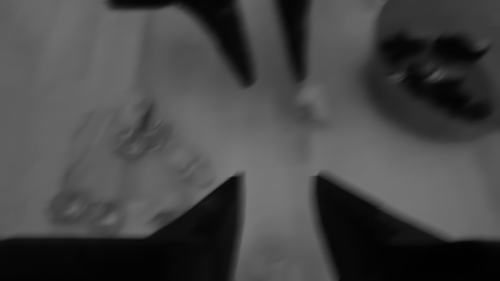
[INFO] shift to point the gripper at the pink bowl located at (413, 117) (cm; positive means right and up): 9, 1
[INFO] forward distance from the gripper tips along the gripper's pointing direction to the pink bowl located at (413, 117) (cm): 6
